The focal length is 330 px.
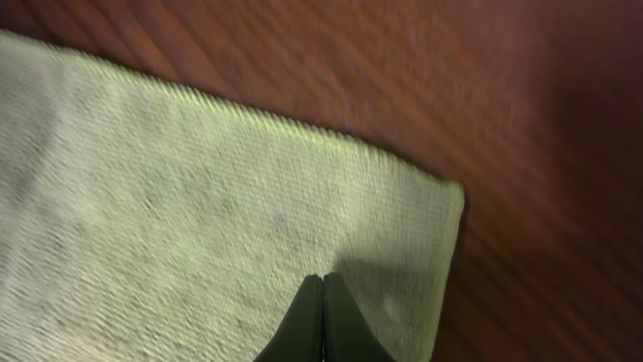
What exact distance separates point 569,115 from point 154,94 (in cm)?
14.4

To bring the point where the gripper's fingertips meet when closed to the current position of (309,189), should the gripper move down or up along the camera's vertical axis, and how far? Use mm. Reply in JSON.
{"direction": "up", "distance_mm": 31}

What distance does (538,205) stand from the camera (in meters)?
0.102

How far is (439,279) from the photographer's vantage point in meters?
0.105

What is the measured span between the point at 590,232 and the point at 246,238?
0.110 m

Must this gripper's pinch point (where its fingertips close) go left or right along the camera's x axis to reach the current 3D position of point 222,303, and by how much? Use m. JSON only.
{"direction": "left", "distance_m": 0.033}

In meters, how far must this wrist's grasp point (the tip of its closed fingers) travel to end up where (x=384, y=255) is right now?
0.027

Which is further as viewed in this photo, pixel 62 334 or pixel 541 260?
pixel 62 334

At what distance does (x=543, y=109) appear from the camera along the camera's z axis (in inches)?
4.10

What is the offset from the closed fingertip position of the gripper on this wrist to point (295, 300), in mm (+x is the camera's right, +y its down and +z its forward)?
(-5, -7, -18)

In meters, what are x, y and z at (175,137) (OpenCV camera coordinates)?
(-0.053, -0.016, 0.120)

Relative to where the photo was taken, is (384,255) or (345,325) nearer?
(345,325)

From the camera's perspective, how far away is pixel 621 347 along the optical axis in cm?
9.7

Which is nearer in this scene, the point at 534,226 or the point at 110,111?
the point at 534,226

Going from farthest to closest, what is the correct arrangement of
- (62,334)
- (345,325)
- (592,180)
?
(62,334) → (592,180) → (345,325)

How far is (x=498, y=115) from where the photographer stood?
10.6 cm

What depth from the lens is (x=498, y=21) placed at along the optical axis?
0.353 ft

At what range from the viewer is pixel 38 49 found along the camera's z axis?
0.131m

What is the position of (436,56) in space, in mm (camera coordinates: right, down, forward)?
(40, -41, 110)

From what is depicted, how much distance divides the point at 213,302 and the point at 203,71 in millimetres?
84

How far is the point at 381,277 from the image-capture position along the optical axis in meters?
0.107

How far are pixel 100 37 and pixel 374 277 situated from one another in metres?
0.138

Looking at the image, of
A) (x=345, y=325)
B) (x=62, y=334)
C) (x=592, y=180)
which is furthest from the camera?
(x=62, y=334)

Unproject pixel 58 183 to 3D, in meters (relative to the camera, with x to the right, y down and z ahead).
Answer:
(-0.101, 0.002, 0.126)

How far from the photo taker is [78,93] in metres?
0.127

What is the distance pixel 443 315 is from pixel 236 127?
9.4 cm
